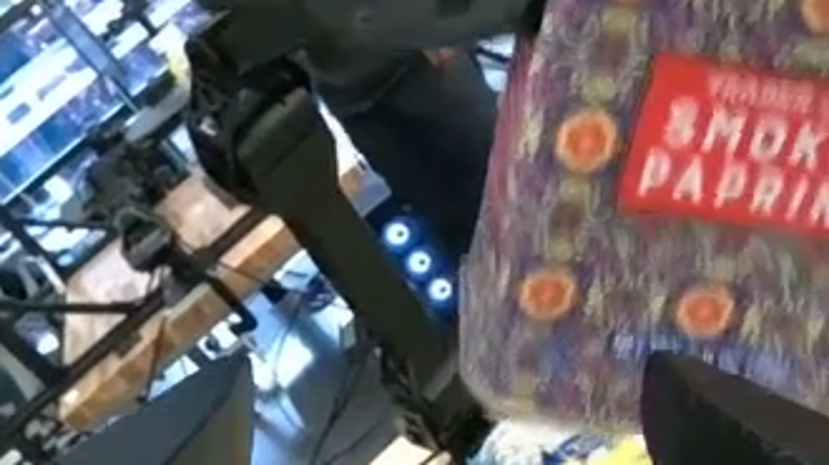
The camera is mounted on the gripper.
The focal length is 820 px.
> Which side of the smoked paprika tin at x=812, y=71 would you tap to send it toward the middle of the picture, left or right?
right
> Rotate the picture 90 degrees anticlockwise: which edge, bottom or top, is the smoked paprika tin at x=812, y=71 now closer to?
top
